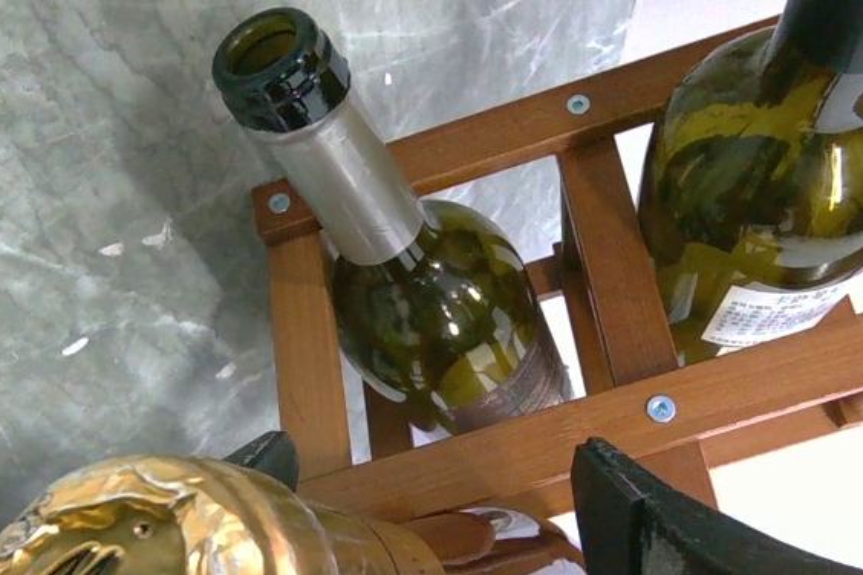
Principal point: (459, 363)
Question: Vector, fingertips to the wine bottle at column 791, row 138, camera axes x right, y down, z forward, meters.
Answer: (0.084, -0.072, 0.006)

